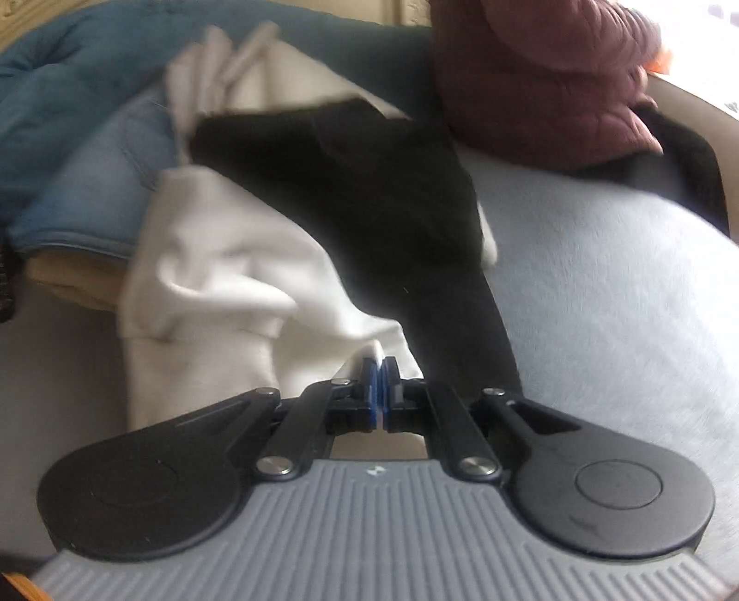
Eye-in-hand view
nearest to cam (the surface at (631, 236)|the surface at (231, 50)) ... The surface at (231, 50)
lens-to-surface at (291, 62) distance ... 23.4 centimeters
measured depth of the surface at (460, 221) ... 23.9 centimeters
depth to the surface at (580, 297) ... 22.7 centimeters
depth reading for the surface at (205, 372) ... 14.4 centimeters
